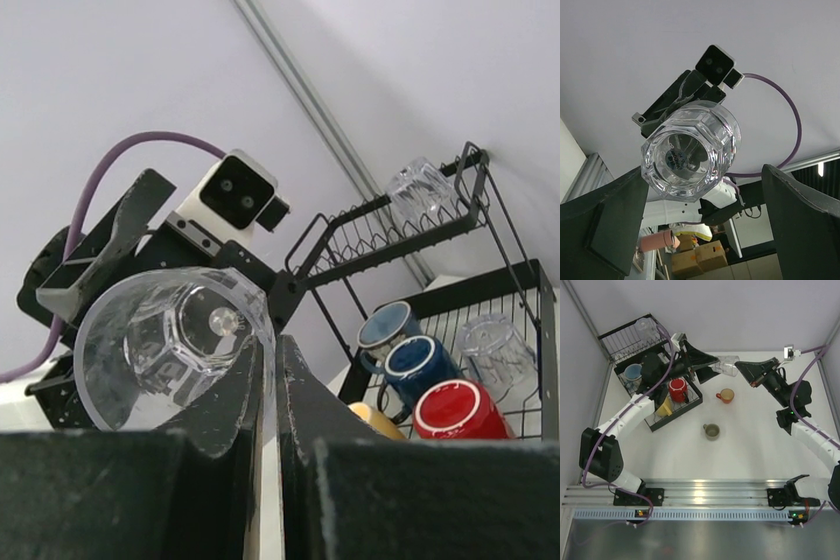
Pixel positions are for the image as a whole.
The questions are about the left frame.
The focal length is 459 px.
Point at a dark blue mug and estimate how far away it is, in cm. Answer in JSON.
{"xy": [420, 362], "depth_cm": 55.7}
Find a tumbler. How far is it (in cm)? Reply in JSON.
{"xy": [173, 345], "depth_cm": 18.0}
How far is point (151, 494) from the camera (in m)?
0.03
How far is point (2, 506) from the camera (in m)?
0.03
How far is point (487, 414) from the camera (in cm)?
44.3
